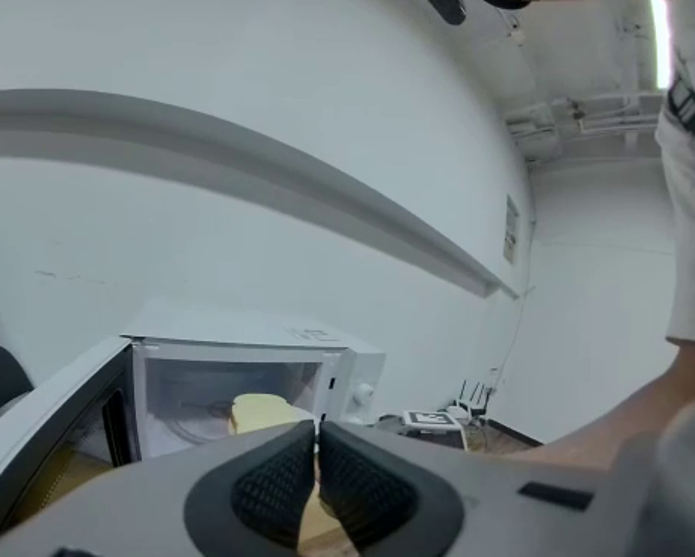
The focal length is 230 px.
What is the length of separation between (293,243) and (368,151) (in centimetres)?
45.5

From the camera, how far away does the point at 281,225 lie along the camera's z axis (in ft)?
2.629

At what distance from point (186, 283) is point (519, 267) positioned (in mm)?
2796

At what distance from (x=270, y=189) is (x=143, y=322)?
64.0 cm

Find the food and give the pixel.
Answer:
(260, 411)

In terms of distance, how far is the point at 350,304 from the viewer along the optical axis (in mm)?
1018

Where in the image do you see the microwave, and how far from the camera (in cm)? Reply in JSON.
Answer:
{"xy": [243, 338], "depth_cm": 31.3}

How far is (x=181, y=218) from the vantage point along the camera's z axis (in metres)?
0.593

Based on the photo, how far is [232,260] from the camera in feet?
2.291

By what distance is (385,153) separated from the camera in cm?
89.2

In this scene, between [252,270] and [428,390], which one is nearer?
[252,270]

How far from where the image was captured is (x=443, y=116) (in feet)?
3.957

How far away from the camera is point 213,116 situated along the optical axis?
0.504 m

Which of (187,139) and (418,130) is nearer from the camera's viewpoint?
(187,139)

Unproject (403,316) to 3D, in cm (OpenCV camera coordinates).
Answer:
(31.3, 20.6, 125.6)

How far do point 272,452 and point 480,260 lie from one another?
66.80 inches

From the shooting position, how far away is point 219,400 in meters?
0.421

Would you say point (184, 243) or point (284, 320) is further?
point (184, 243)

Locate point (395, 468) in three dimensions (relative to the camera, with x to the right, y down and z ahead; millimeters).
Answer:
(18, 61, 59)
